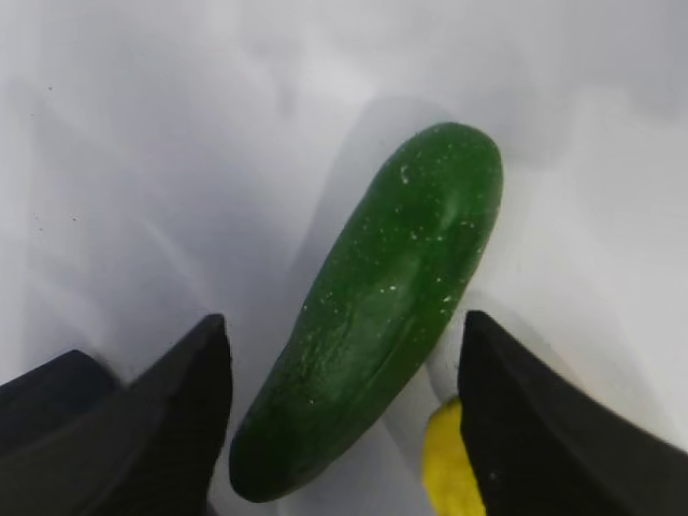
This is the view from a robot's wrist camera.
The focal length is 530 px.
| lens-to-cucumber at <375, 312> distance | 14.7 cm |
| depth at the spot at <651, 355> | 15.3 cm |
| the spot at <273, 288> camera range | 21.9 cm |
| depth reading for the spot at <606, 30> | 14.1 cm |
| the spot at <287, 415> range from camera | 17.0 cm |
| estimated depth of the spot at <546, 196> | 15.8 cm |
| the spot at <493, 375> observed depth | 9.5 cm |
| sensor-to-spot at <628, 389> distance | 15.9 cm |
